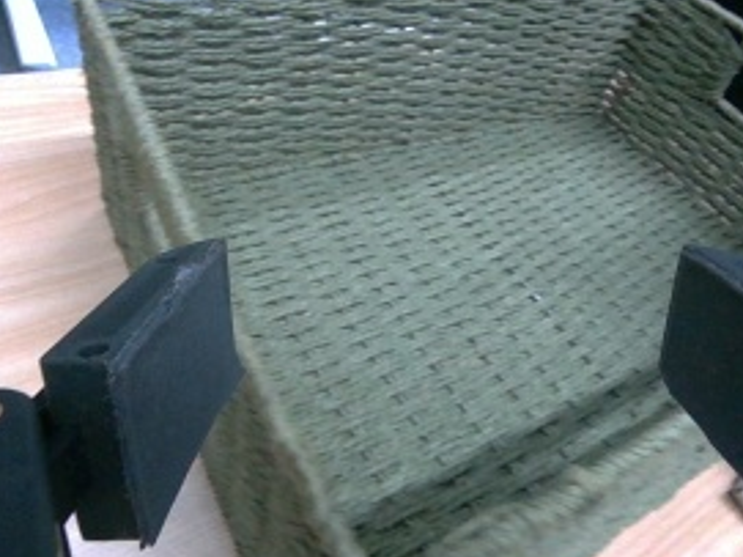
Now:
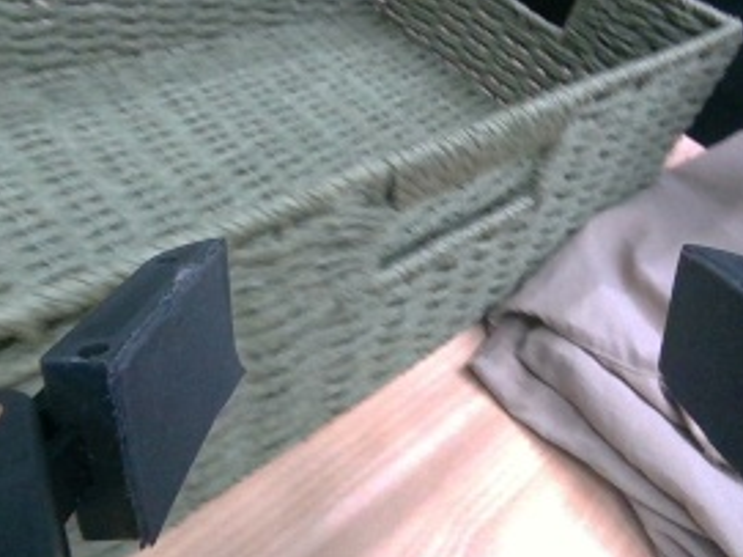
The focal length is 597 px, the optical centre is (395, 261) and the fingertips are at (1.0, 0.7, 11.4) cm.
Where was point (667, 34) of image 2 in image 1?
out of view
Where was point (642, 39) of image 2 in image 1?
out of view
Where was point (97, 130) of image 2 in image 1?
[382, 216]
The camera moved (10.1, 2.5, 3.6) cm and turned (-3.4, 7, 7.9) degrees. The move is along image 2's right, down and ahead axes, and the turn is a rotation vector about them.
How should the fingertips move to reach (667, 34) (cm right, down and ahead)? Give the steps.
Match in image 1: out of view, so can't triangulate
Depth by eye ≈ 30.3 cm
Right of the camera = (x − centre x) × depth / focal length = (667 − 395) × 30.3 / 597 = 13.8 cm
Down from the camera = (y − centre y) × depth / focal length = (34 − 261) × 30.3 / 597 = -11.5 cm
From the fingertips = (right, down, depth) − fingertips = (13.8, -11.5, 30.3) − (1.0, 0.7, 11.4) = (12.8, -12.2, 18.9) cm
Between the fingers? no
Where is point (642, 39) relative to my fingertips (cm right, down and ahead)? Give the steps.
Match in image 1: out of view, so can't triangulate
Depth by eye ≈ 31.4 cm
Right of the camera = (x − centre x) × depth / focal length = (642 − 395) × 31.4 / 597 = 13.0 cm
Down from the camera = (y − centre y) × depth / focal length = (39 − 261) × 31.4 / 597 = -11.7 cm
From the fingertips = (right, down, depth) − fingertips = (13.0, -11.7, 31.4) − (1.0, 0.7, 11.4) = (12.0, -12.4, 20.0) cm
Between the fingers? no
